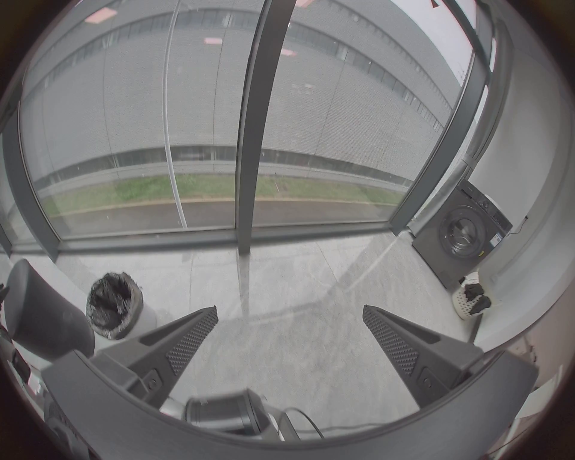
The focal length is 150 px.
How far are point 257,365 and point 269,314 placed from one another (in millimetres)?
231

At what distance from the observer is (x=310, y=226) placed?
1.122 meters

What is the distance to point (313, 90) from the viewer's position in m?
0.508

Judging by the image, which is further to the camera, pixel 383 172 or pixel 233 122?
pixel 383 172

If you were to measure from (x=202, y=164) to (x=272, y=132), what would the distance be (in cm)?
33.9

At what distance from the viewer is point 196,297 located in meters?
0.639

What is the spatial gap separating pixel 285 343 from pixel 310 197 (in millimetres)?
799

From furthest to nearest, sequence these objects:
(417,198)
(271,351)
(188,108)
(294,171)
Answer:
(417,198)
(294,171)
(271,351)
(188,108)

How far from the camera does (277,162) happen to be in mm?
715

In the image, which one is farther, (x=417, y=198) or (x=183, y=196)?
(x=417, y=198)

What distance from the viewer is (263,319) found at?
2.145 feet

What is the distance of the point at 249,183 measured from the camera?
23.01 inches

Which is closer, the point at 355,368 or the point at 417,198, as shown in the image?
the point at 355,368

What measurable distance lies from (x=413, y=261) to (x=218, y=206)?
5.506 ft

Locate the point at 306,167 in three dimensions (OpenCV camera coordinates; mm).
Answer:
(107, -338, 789)

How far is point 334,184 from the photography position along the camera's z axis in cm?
92.6

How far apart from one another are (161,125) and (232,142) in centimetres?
30.6

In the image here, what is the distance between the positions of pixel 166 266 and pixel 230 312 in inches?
16.85

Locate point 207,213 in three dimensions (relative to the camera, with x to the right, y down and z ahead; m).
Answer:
(-0.436, -0.101, 0.800)

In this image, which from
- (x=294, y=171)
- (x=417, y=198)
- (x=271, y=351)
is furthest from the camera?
(x=417, y=198)

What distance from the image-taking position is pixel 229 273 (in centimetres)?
77.2

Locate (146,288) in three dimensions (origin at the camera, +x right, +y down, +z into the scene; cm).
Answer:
(-68.7, 28.1, 58.3)

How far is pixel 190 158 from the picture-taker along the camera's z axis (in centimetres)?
57.7
